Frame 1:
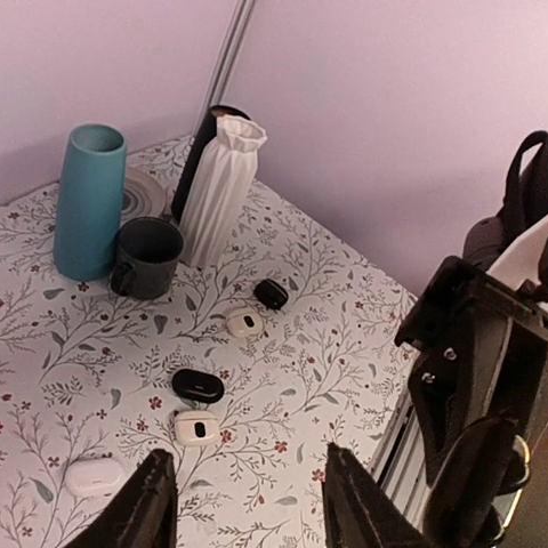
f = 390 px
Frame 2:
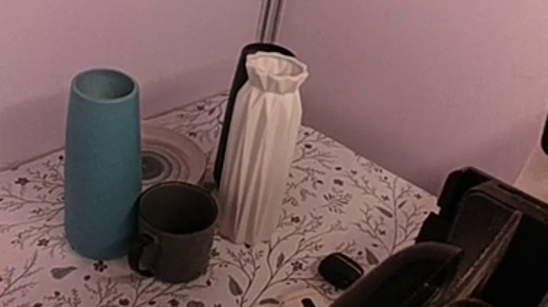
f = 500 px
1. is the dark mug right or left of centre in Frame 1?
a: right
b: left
b
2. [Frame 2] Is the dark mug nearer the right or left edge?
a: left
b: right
a
